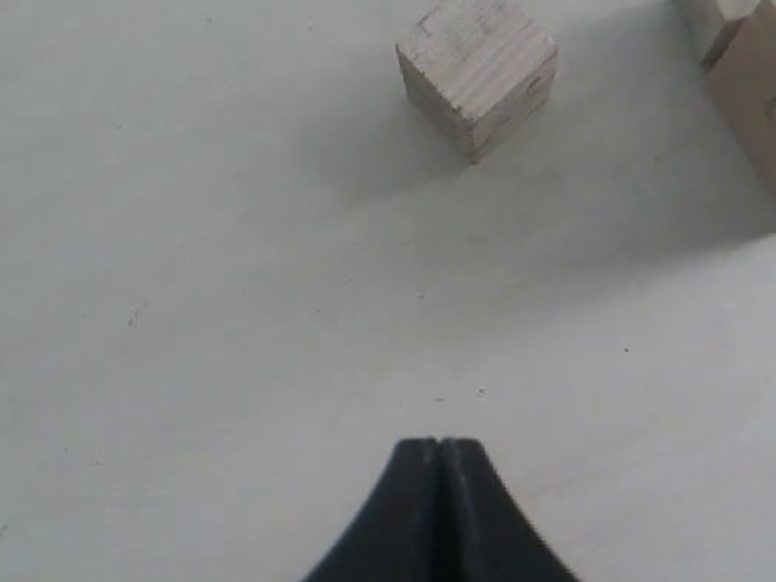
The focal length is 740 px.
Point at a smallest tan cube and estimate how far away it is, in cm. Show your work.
Position in the image: (478, 60)
Opposite edges: (428, 13), (527, 116)
Size in the image = √((527 - 428)² + (116 - 13)²) = 143 px
Physical size ≈ 6.5 cm
Depth = focal length × physical size / size in the image = 740 × 6.5 / 143 = 33.6 cm
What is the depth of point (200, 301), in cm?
35.4
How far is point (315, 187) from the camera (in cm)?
35.8
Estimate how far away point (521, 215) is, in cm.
35.0
